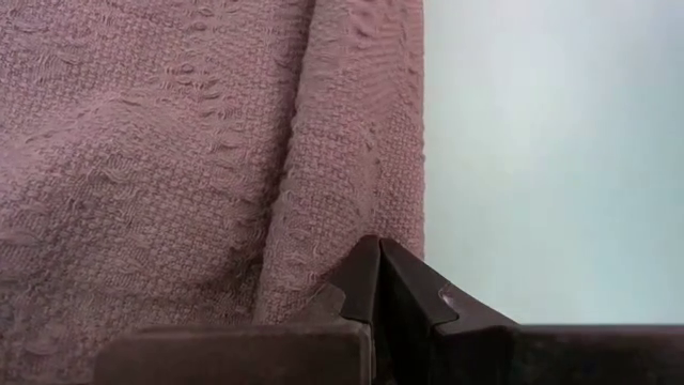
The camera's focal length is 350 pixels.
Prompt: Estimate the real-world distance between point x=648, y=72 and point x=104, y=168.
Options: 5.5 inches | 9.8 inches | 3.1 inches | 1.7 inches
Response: 9.8 inches

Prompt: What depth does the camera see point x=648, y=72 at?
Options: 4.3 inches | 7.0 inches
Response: 7.0 inches

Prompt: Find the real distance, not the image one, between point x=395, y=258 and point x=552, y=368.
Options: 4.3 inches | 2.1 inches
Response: 2.1 inches

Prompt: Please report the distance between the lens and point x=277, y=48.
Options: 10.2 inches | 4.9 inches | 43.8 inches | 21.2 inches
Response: 4.9 inches

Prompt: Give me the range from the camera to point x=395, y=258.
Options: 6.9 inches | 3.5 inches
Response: 3.5 inches

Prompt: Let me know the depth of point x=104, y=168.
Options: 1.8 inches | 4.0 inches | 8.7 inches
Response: 4.0 inches

